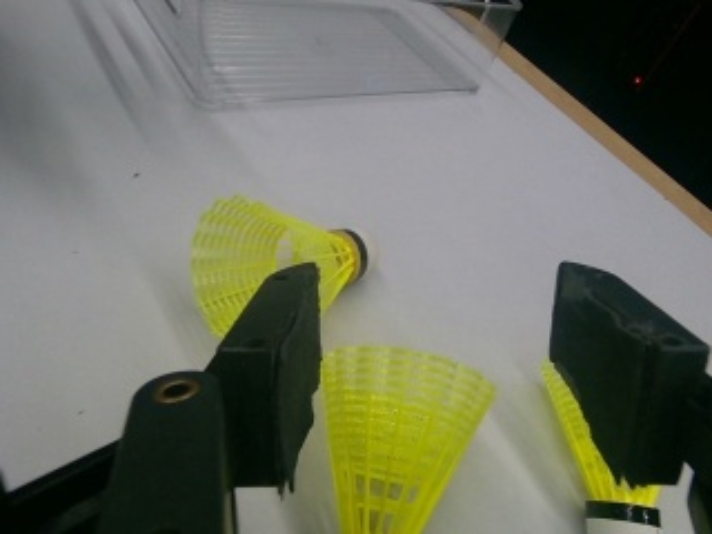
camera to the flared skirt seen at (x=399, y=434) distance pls Approximately 15 cm
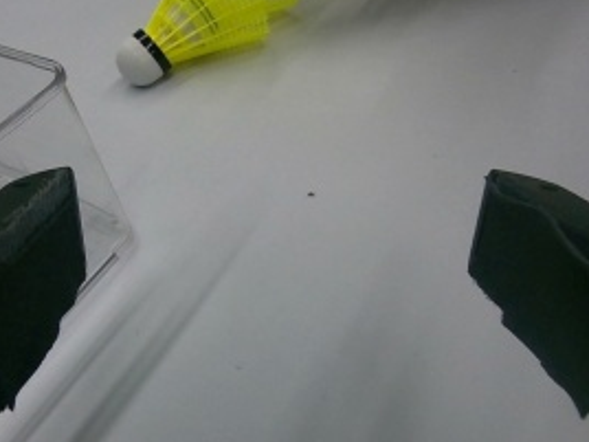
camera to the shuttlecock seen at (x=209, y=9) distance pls Approximately 26 cm
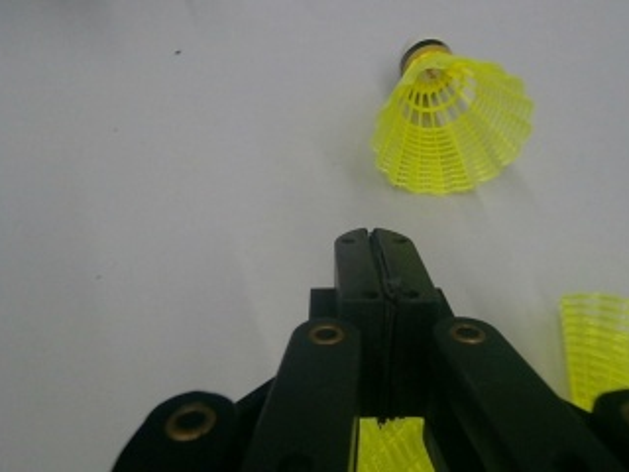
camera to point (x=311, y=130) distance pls Approximately 21 cm
